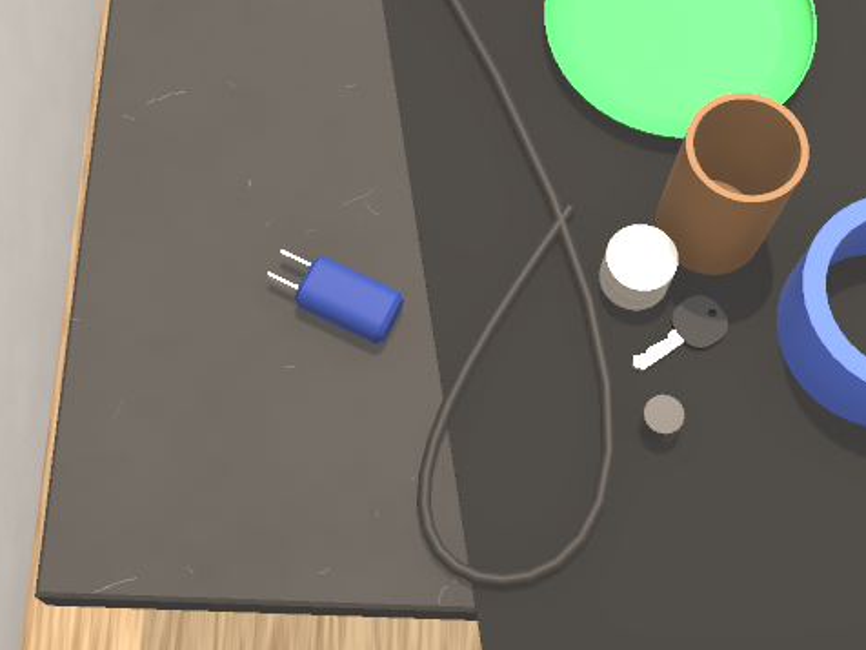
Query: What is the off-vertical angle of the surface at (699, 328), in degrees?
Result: 90
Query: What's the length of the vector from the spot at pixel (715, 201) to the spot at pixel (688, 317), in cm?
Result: 7.6
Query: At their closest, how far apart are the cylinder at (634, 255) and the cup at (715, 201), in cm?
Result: 0.4
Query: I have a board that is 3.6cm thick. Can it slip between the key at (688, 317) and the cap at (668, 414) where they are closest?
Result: no
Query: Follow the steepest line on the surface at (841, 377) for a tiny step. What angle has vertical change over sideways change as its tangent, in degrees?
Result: 89
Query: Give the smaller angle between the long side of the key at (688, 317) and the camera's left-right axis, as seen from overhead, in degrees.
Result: 35
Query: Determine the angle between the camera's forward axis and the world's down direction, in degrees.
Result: 20
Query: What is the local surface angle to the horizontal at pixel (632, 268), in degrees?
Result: 0
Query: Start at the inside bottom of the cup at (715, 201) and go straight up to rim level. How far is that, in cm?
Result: 8.0
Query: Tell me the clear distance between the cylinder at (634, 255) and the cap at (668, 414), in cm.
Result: 4.6
